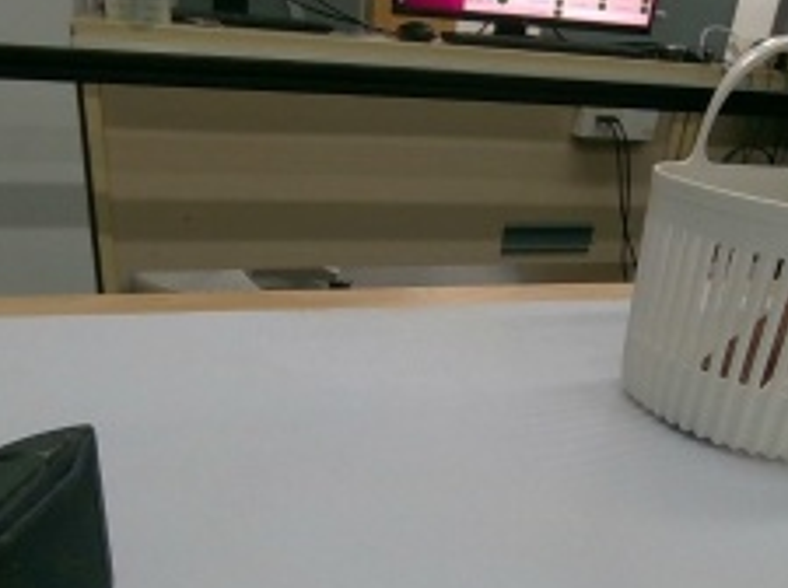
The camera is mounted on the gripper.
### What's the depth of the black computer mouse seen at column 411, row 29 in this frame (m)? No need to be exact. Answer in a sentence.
Its depth is about 1.48 meters.

